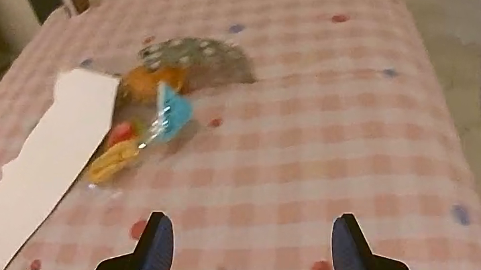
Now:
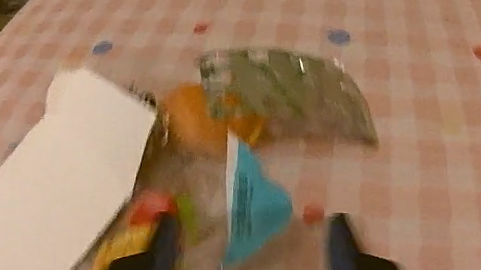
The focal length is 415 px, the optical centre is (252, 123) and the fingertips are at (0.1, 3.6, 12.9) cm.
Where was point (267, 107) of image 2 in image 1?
[181, 67]
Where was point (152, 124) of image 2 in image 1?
[117, 87]
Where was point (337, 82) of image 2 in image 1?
[228, 51]
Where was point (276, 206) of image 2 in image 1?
[183, 108]
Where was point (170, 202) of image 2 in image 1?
[131, 126]
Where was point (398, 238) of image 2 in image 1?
[265, 129]
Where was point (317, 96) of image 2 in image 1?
[216, 60]
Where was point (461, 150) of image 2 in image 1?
[312, 76]
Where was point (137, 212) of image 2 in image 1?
[113, 137]
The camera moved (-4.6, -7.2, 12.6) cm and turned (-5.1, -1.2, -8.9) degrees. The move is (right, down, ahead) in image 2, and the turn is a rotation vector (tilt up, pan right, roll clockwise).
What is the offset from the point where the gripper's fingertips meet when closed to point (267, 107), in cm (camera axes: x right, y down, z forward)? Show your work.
Match in image 1: (181, 67)
Lens distortion: small
With the camera's turn undone = (181, 67) rotated by (5.1, 1.2, 8.9) degrees = (201, 19)
Parallax in y = 19 - 107 = -88 px
Pixels from centre = 19 - 123 = -104 px
Depth = (focal length × move down - pixels from centre × move ahead) / parallax = (415 × (-7.2) - (-104) × 12.6) / (-88) = (-2988 - (-1310.4)) / (-88) = -1677.6 / (-88) = 19.1 cm
Right of the camera = (x - centre x) × depth / focal length = (267 - 252) × 19.1 / 415 = 0.7 cm
Down from the camera = (y - centre y) × depth / focal length = (107 - 123) × 19.1 / 415 = -0.7 cm
Offset = (right, down, depth) - fingertips = (0.7, -0.7, 19.1) - (0.1, 3.6, 12.9) = (0.6, -4.3, 6.2) cm
Between the fingers? no
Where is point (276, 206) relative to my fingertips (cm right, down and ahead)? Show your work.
Match in image 1: (183, 108)
Lens distortion: small
With the camera's turn undone = (183, 108) rotated by (5.1, 1.2, 8.9) degrees = (197, 61)
Parallax in y = 61 - 206 = -145 px
Pixels from centre = 61 - 123 = -62 px
Depth = (focal length × move down - pixels from centre × move ahead) / parallax = (415 × (-7.2) - (-62) × 12.6) / (-145) = (-2988 - (-781.2)) / (-145) = -2206.8 / (-145) = 15.2 cm
Right of the camera = (x - centre x) × depth / focal length = (276 - 252) × 15.2 / 415 = 0.9 cm
Down from the camera = (y - centre y) × depth / focal length = (206 - 123) × 15.2 / 415 = 3.0 cm
Offset = (right, down, depth) - fingertips = (0.9, 3.0, 15.2) - (0.1, 3.6, 12.9) = (0.8, -0.6, 2.3) cm
Between the fingers? no
